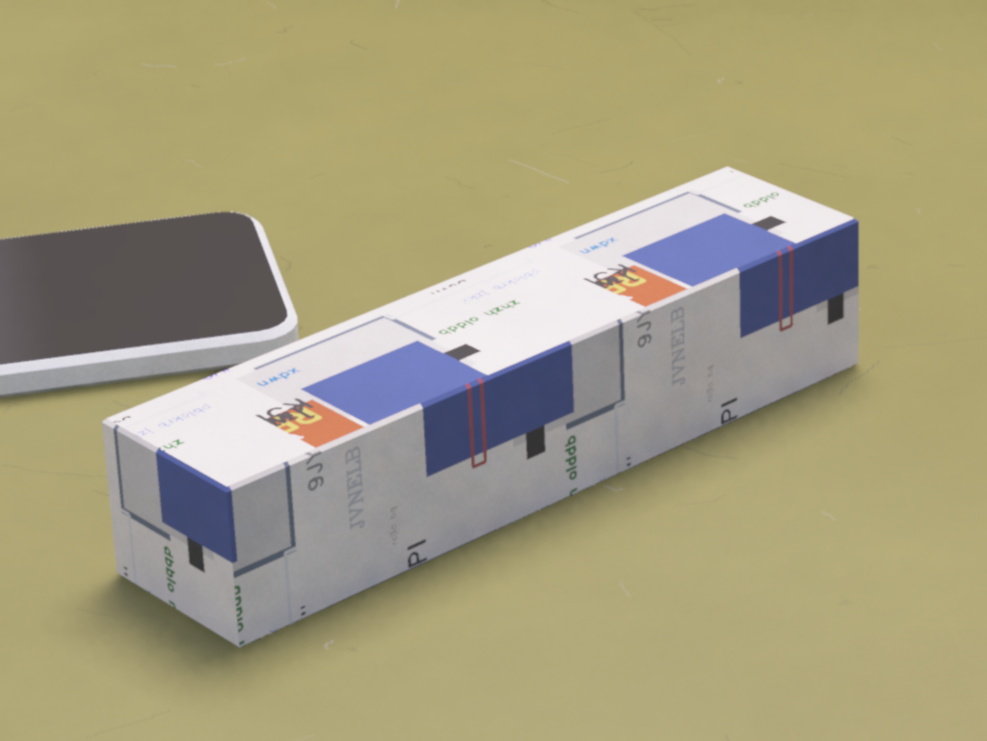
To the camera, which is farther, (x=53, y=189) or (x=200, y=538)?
(x=53, y=189)

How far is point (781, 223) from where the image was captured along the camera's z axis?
842 mm

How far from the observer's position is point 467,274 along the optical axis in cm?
82.5

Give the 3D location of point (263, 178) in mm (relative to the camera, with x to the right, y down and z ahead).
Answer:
(-59, -50, 968)

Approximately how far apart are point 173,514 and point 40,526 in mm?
58

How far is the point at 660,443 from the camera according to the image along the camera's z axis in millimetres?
823

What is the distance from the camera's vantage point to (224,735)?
730 mm

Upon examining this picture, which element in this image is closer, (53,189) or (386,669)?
(386,669)

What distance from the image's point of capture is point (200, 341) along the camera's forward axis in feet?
2.844

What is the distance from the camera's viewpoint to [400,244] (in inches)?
36.55

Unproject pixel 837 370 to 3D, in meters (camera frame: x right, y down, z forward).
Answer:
(0.078, 0.000, 0.855)

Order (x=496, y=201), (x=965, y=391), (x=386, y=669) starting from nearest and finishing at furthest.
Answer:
(x=386, y=669) → (x=965, y=391) → (x=496, y=201)

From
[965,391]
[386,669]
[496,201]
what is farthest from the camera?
[496,201]

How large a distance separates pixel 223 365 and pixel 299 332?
25 mm

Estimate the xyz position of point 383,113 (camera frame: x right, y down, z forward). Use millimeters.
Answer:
(-30, -69, 1003)

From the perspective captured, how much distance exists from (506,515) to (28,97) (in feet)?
0.921

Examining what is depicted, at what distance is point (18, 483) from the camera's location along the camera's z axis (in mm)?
825

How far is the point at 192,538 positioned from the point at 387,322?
0.075 metres

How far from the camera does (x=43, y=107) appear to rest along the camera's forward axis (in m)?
1.016

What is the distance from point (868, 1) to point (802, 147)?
10.4 cm

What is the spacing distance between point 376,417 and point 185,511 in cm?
4.4

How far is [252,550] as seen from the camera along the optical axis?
29.57 inches
